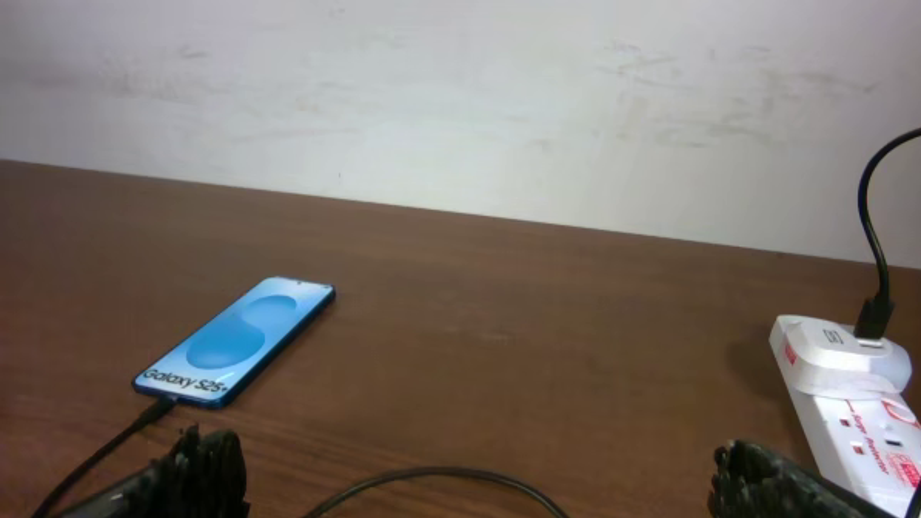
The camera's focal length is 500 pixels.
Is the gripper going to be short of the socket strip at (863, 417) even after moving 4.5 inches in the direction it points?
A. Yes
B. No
A
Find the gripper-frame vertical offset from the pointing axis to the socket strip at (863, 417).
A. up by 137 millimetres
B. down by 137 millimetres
B
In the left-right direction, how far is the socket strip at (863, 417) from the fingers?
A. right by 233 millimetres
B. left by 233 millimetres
A
